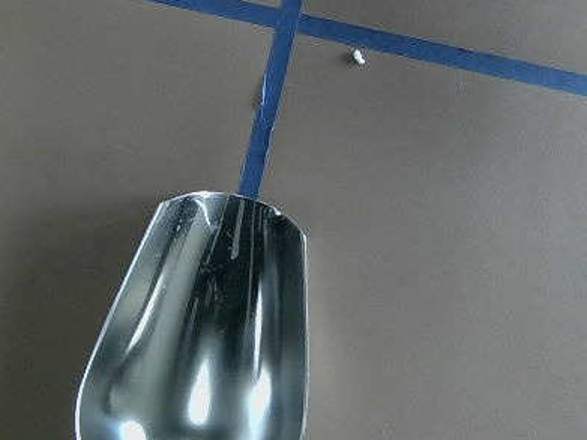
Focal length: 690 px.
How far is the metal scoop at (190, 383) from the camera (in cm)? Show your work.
Physical span ≈ 9.9 cm
Endpoints: (81, 383), (307, 383)
Span in pixels = 307 - 81 = 226 px
Depth = focal length * physical span / span in pixels = 690 * 9.9 / 226 = 30.2 cm
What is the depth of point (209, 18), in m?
0.344
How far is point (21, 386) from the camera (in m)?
0.339
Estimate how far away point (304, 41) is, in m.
0.344
